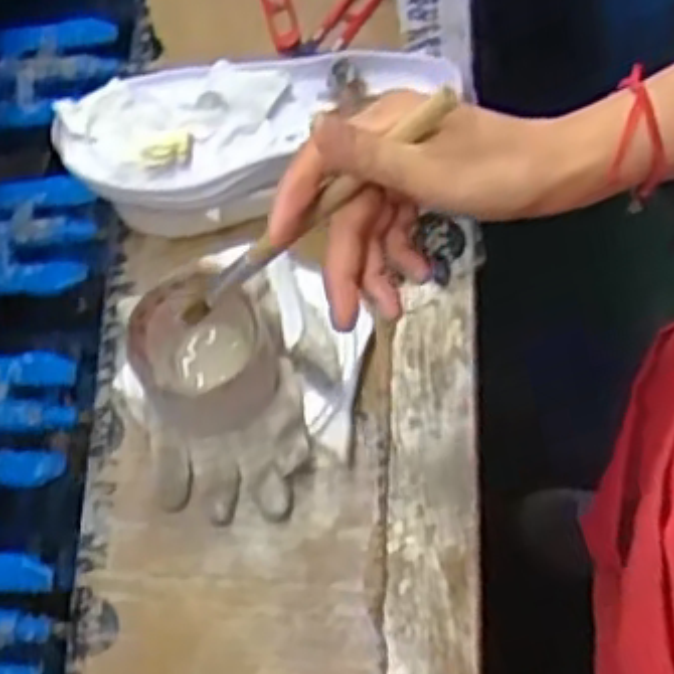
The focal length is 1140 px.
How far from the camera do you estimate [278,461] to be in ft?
2.167

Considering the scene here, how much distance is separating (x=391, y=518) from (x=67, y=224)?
0.315 metres

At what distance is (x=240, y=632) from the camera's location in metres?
0.650

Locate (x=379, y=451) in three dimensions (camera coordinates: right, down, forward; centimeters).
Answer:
(2.4, 6.8, 68.5)

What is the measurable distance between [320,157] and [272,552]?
27.2 centimetres

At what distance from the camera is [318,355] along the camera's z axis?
702 mm

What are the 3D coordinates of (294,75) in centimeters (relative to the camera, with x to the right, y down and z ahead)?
(-2.7, -16.3, 71.6)

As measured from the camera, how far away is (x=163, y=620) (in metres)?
0.652

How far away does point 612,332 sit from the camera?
1328mm

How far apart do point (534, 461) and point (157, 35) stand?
746 millimetres

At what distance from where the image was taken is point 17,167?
111.5 cm

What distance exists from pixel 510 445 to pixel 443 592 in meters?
0.704

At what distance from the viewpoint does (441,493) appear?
0.684m

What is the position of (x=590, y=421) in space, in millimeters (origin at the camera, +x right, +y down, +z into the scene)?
(287, 98, 1354)

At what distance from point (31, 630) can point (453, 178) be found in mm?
405

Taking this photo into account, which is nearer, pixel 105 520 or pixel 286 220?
pixel 286 220

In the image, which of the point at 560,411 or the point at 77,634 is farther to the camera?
the point at 560,411

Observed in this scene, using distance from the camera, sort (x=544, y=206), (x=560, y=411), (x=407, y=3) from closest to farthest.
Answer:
1. (x=544, y=206)
2. (x=407, y=3)
3. (x=560, y=411)

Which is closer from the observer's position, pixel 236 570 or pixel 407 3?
pixel 236 570

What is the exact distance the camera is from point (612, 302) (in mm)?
1312

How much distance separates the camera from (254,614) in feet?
2.143

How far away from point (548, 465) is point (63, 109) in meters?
0.829

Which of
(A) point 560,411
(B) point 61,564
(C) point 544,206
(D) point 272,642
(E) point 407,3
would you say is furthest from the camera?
(A) point 560,411
